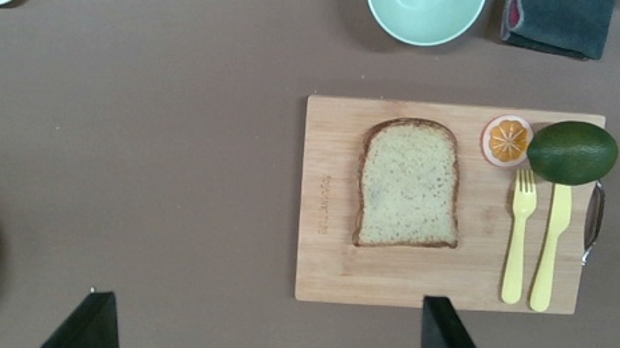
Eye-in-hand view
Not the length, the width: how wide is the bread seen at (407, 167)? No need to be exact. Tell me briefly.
Close to 11 cm.
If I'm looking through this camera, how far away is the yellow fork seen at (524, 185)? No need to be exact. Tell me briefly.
I'd say 57 cm.
